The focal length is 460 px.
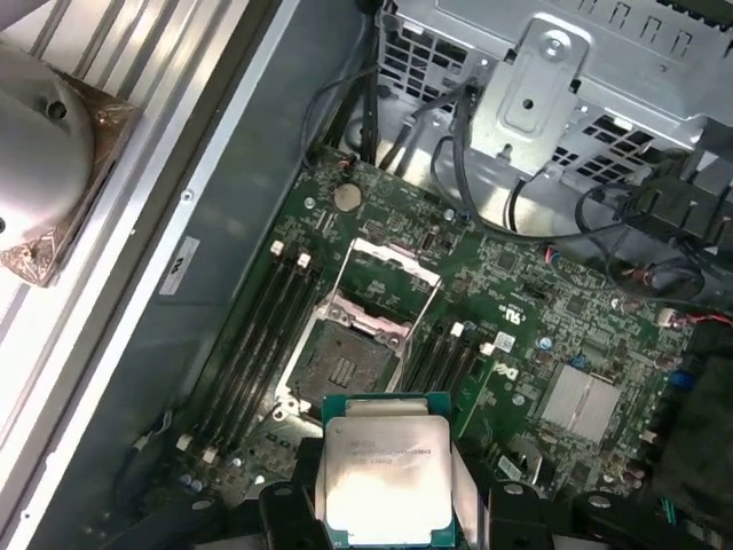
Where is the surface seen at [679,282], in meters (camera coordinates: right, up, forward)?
(0.227, -0.002, 0.324)

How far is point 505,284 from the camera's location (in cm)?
32.6

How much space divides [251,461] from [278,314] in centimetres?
10.5

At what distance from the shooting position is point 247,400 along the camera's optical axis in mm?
321

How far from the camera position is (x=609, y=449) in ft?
1.043

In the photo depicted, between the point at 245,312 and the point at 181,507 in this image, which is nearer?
the point at 181,507

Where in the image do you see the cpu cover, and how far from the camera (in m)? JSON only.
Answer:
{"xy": [400, 257], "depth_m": 0.278}

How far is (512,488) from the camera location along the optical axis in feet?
0.367

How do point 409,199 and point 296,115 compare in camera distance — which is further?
point 409,199

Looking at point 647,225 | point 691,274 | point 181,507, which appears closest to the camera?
point 181,507

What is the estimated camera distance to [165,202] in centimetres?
18.0

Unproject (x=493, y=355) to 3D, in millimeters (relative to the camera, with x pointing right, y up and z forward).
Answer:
(92, -54, 323)

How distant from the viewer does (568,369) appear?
0.311 metres

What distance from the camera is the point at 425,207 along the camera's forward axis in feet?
1.082

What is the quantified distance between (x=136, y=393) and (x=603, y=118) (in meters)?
0.303

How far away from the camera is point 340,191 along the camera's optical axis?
325 mm

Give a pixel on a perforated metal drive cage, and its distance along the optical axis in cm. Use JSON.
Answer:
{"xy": [550, 91], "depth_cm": 25.0}

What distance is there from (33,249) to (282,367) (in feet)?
0.699

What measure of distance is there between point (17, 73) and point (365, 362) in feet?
1.013
